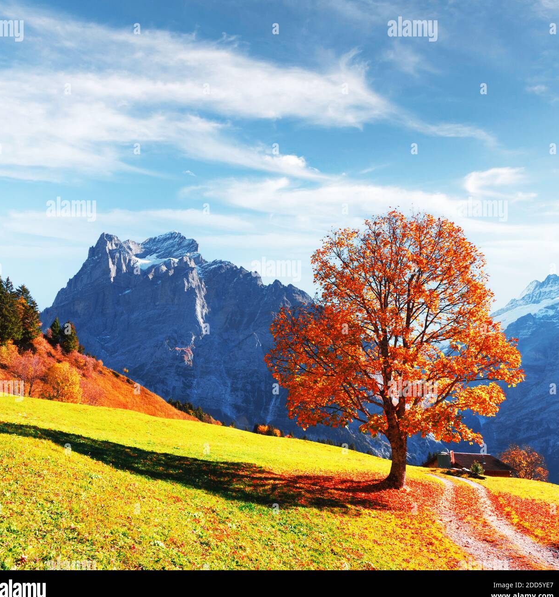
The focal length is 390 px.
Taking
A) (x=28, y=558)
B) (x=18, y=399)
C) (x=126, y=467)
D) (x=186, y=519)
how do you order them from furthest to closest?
1. (x=18, y=399)
2. (x=126, y=467)
3. (x=186, y=519)
4. (x=28, y=558)

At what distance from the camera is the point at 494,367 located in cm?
2586

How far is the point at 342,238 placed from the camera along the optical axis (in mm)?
29005

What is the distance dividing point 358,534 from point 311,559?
4238mm

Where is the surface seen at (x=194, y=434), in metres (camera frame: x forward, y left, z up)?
(55.66, 11.96, -19.27)

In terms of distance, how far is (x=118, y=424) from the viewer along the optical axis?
48655 millimetres

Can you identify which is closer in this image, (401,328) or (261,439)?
(401,328)

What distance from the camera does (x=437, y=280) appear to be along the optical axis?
27052mm

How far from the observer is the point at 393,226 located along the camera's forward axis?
28096mm

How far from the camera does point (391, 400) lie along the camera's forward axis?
26.7 meters

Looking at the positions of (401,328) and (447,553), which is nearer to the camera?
(447,553)

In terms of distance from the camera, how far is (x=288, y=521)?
1849cm

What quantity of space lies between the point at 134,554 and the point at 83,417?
1630 inches

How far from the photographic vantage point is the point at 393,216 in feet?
92.4

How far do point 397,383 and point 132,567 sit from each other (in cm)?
1859

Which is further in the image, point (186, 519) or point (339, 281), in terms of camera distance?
point (339, 281)

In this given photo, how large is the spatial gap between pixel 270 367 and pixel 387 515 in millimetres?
11141

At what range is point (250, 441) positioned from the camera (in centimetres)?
6112

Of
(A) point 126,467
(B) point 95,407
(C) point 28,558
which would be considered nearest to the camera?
(C) point 28,558

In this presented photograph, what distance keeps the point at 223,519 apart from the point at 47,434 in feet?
49.1

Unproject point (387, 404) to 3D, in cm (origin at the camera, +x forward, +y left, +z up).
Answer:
(2684, -737, -720)

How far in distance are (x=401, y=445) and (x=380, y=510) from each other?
5.57 meters
